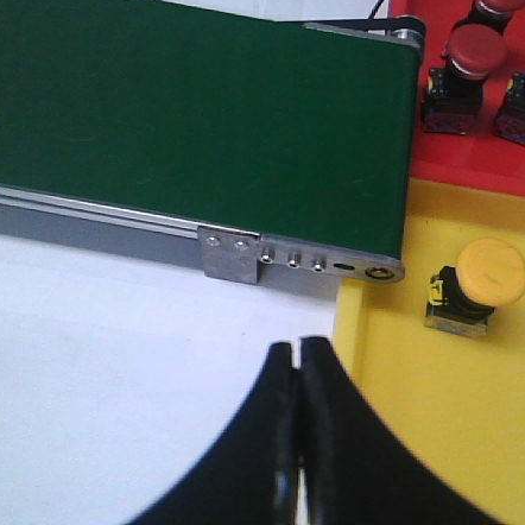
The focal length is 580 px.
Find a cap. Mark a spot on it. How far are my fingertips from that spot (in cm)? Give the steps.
Where the fingertips would meet: at (309, 386), depth ≈ 11.7 cm
Cap: at (492, 270), depth ≈ 30.2 cm
Forward = object depth - fingertip depth = 30.2 - 11.7 = 18.5 cm
Right of the fingertips ≈ 9.9 cm
Down from the fingertips ≈ -0.9 cm
Total distance = sqrt(forward^2 + right^2 + down^2) = sqrt(18.5^2 + 9.9^2 + (-0.9)^2) = 21.0 cm
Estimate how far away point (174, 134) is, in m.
0.332
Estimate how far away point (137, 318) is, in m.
0.357
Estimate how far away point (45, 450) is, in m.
0.322
